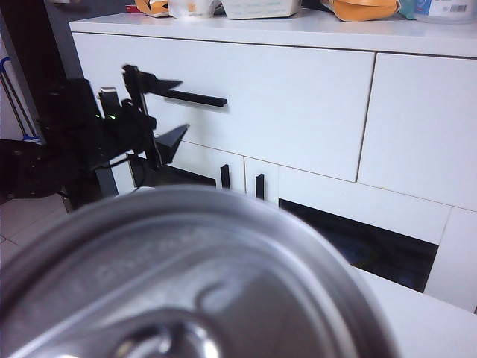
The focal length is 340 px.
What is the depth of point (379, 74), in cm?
42.4
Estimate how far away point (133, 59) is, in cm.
63.6
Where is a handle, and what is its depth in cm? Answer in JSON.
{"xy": [261, 178], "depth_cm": 60.2}
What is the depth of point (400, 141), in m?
0.450
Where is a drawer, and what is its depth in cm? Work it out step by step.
Position in the image: (419, 145)
Endpoints: (417, 196), (426, 57)
Size in pixels = sqrt((426 - 417)^2 + (196 - 57)^2) = 139 px
True size: about 18.6 cm
Distance from the camera = focal length * true size / size in pixels = 340 * 18.6 / 139 = 45.5 cm
